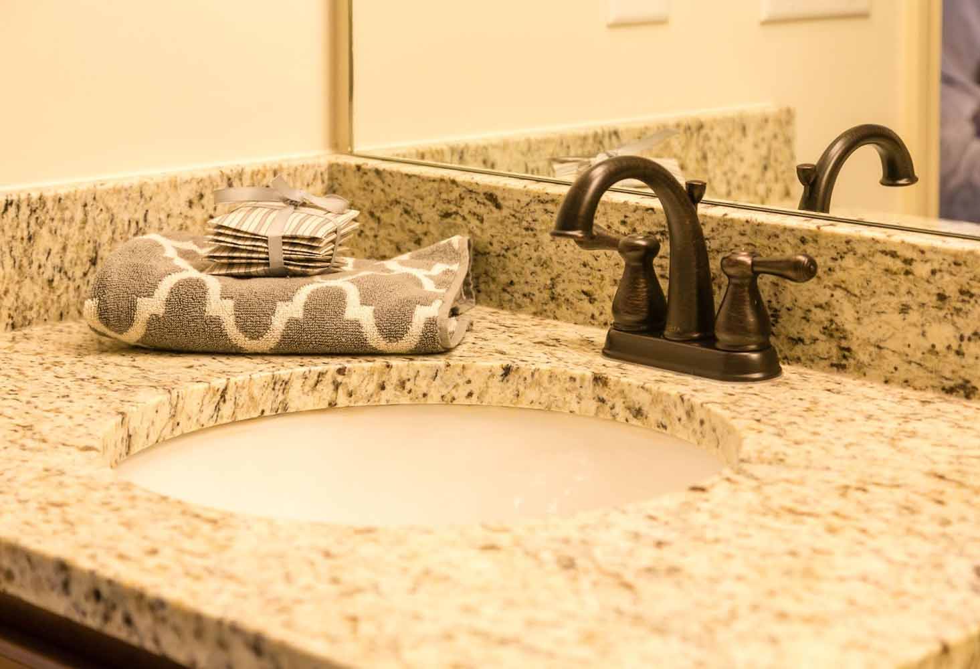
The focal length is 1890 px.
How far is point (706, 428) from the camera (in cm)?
131.0
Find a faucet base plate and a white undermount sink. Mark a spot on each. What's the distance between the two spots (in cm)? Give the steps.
Faucet base plate: pixel (691, 358), depth ≈ 138.4 cm
White undermount sink: pixel (419, 463), depth ≈ 142.9 cm
Difference in the image plane ≈ 21.6 cm
Depth difference = 142.9 - 138.4 = 4.5 cm
Distance = sqrt(difference in the image plane^2 + depth difference^2) = sqrt(21.6^2 + 4.5^2) = 22.1 cm
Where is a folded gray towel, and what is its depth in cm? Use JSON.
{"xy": [281, 308], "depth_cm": 143.1}
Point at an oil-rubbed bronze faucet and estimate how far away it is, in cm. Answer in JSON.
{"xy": [688, 285], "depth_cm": 138.6}
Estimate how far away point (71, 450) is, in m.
1.219
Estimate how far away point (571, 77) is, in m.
1.557
